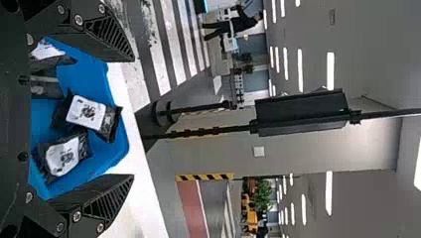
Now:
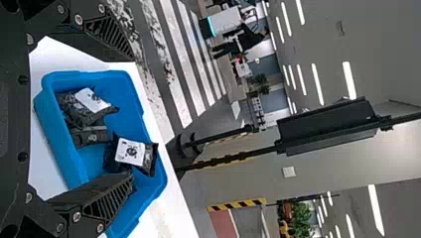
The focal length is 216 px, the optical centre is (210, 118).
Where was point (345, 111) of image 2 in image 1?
[320, 101]
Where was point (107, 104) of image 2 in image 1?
[59, 52]
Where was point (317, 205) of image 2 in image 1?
[278, 184]
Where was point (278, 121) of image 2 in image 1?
[256, 101]
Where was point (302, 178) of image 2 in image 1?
[270, 158]
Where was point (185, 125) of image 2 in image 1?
[162, 93]
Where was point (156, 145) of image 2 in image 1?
[120, 109]
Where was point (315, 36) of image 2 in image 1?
[306, 21]
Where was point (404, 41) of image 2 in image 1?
[388, 40]
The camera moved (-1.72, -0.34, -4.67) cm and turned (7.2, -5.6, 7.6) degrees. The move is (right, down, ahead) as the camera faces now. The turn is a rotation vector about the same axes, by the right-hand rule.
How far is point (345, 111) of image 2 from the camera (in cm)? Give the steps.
Match in image 1: (320, 101)
Lens distortion: small
With the camera's turn undone = (320, 101) rotated by (-7.2, 5.6, -7.6) degrees = (346, 111)
Parallax in x = 346 - 345 = 1 px, too small to triangulate
Depth ≈ 168.8 cm
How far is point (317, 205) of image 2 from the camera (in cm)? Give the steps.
Match in image 1: (278, 184)
Lens distortion: small
With the camera's turn undone = (278, 184) rotated by (-7.2, 5.6, -7.6) degrees = (317, 206)
Parallax in y = 206 - 205 = 1 px, too small to triangulate
Depth ≈ 1023.2 cm
